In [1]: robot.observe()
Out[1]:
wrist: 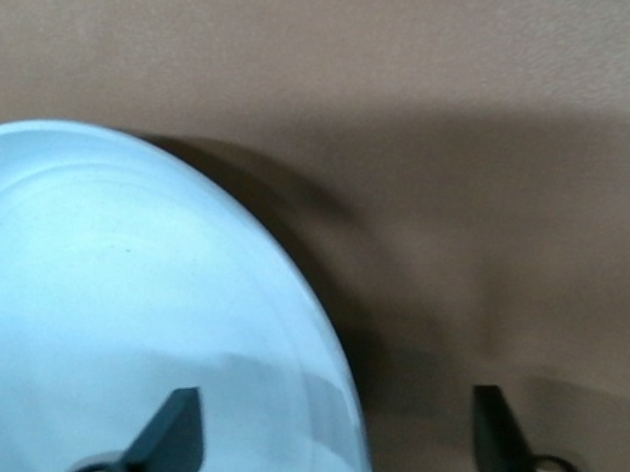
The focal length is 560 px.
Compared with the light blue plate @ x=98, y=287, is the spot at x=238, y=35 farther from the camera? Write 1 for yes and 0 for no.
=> 0
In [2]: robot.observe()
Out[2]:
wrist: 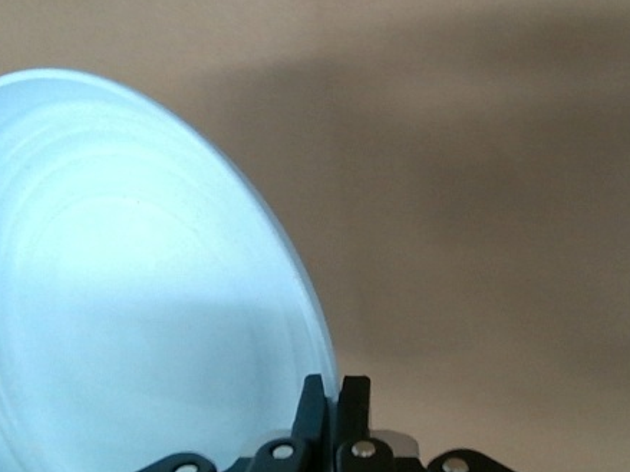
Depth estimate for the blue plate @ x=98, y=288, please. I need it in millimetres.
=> 218 millimetres
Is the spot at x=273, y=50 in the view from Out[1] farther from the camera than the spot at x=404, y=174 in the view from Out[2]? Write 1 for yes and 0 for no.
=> 0
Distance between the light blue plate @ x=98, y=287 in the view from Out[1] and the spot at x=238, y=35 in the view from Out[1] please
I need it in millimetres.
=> 103 millimetres
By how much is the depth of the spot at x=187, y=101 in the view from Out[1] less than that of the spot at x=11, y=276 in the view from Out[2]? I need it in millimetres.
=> 44 millimetres
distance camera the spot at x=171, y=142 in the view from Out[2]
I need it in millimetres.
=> 174 millimetres
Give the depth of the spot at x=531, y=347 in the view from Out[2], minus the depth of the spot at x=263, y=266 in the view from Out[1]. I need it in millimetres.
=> 155 millimetres
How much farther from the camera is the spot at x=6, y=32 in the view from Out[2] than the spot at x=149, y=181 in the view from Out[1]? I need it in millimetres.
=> 290 millimetres
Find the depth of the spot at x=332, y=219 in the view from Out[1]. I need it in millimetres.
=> 173 millimetres
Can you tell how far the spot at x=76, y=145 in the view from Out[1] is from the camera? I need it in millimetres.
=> 187 millimetres
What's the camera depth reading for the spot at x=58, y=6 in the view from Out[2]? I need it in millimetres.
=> 435 millimetres
